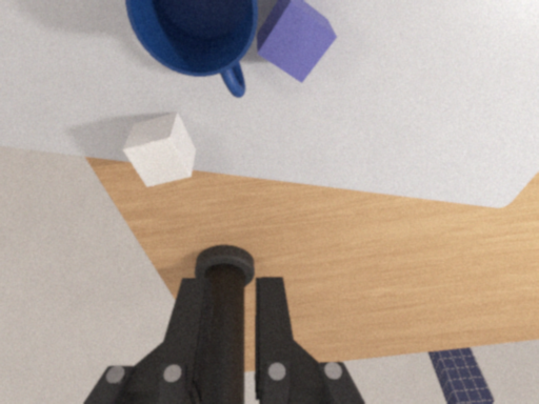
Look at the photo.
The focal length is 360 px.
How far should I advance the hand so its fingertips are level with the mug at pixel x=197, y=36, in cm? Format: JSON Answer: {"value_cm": 26.4}
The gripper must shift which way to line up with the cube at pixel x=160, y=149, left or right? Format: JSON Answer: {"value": "left"}
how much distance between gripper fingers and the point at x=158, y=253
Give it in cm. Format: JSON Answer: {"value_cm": 43.4}
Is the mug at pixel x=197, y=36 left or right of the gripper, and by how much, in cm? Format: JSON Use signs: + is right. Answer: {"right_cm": -4.6}
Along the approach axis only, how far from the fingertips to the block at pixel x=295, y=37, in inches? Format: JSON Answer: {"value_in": 8.8}
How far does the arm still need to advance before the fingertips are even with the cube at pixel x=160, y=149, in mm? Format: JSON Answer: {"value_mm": 221}
